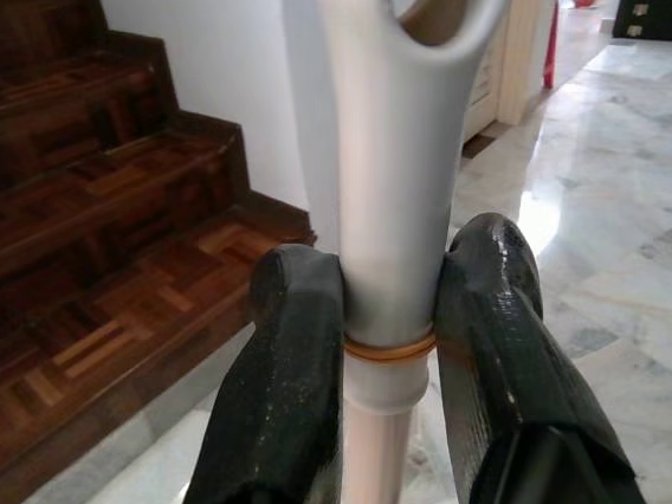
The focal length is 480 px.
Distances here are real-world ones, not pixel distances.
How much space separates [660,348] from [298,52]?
957mm

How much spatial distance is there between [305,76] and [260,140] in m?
0.18

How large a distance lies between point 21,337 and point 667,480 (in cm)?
116.3

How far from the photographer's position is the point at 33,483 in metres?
0.79

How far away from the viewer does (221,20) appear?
94.0 centimetres

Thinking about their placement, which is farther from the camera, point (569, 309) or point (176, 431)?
point (569, 309)

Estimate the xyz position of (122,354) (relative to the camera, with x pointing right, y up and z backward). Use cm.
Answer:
(-37.6, -18.0, -87.2)

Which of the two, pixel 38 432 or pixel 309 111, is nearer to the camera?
pixel 38 432

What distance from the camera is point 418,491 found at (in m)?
0.81

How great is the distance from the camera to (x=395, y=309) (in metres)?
0.09

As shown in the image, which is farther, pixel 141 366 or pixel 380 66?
pixel 141 366

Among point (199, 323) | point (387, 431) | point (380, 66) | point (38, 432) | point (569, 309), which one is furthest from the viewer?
point (569, 309)

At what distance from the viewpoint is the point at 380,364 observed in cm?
10.0

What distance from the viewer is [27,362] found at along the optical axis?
86.9 cm

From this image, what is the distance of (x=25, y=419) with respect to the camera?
2.604ft

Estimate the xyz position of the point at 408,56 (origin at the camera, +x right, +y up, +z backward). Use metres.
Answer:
(0.010, 0.026, -0.063)

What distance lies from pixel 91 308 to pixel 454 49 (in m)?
1.03

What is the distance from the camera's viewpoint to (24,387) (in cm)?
83.3

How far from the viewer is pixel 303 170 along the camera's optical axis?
1.02 metres

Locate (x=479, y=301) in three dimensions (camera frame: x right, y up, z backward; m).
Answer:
(0.022, -0.008, -0.075)

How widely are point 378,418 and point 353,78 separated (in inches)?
3.10

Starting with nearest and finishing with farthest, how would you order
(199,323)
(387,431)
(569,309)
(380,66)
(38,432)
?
(380,66)
(387,431)
(38,432)
(199,323)
(569,309)

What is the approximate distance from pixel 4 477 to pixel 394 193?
0.91 meters
